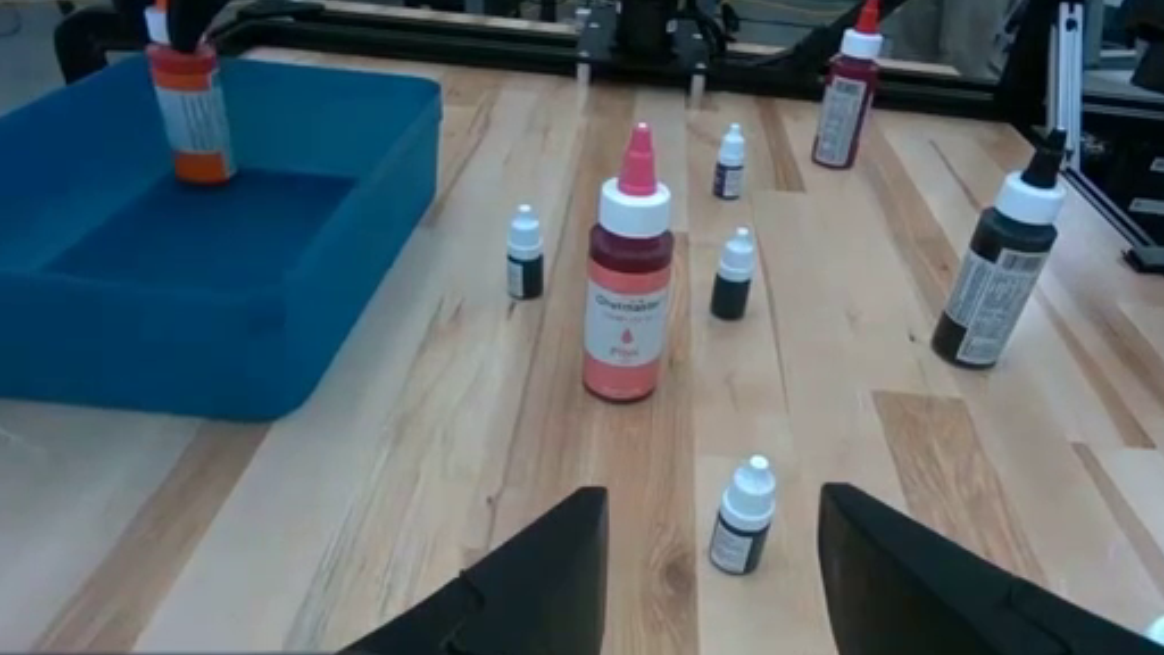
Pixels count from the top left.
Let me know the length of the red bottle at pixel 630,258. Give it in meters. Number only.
0.118
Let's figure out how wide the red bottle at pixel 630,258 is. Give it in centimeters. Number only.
3.2
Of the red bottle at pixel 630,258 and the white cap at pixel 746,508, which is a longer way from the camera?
red bottle
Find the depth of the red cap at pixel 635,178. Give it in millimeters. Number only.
283
